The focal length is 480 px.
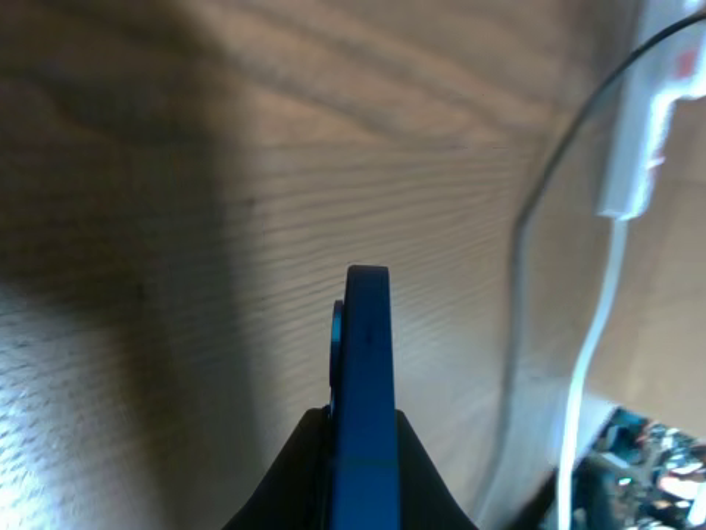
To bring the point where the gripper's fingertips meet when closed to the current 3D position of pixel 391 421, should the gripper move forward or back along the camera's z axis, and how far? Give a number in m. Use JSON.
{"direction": "back", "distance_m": 0.022}

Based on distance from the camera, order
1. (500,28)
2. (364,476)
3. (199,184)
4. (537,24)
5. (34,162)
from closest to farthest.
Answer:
1. (364,476)
2. (34,162)
3. (199,184)
4. (500,28)
5. (537,24)

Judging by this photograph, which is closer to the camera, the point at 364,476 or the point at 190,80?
the point at 364,476

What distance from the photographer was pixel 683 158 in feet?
2.226

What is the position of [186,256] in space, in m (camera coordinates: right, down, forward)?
(-0.044, -0.002, 0.126)

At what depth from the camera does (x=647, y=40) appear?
0.358m

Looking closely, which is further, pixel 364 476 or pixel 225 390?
pixel 225 390

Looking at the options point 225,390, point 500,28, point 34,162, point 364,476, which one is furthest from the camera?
point 500,28

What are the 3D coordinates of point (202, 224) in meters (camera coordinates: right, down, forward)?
(-0.040, -0.011, 0.127)

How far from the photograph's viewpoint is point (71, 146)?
0.326 ft

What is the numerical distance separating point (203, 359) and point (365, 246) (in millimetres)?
73

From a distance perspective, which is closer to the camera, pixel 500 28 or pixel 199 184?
pixel 199 184

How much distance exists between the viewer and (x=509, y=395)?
0.362 meters

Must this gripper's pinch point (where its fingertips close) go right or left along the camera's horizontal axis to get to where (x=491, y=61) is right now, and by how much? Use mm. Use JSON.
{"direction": "right", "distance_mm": 63}

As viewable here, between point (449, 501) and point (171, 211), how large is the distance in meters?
0.093

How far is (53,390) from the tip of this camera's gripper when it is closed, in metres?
0.070

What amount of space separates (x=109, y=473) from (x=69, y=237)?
64mm

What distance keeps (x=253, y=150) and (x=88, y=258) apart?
0.166 ft

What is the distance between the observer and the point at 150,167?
113 mm

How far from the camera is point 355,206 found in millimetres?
172

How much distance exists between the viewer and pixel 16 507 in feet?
0.360

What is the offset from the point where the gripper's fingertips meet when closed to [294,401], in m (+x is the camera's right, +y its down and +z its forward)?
(-0.022, 0.016, 0.079)

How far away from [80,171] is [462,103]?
158 mm

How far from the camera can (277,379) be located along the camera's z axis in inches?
6.48

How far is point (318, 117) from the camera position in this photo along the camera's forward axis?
148 millimetres

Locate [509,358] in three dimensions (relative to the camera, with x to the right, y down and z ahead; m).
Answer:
(0.112, 0.067, 0.340)

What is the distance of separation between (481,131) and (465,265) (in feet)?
0.223
